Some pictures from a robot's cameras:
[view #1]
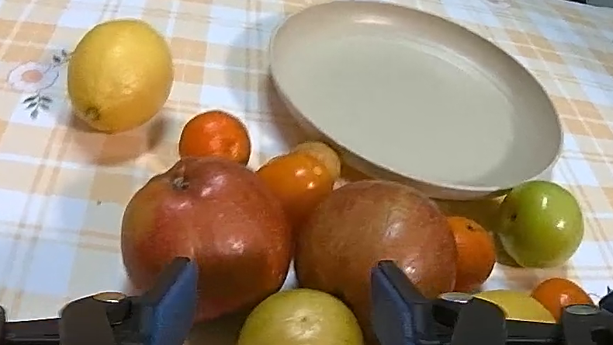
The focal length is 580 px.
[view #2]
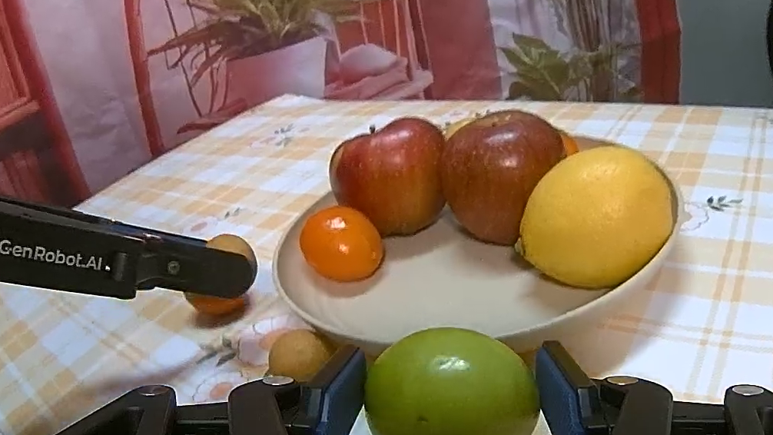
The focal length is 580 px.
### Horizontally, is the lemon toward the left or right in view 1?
left

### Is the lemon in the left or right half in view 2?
right

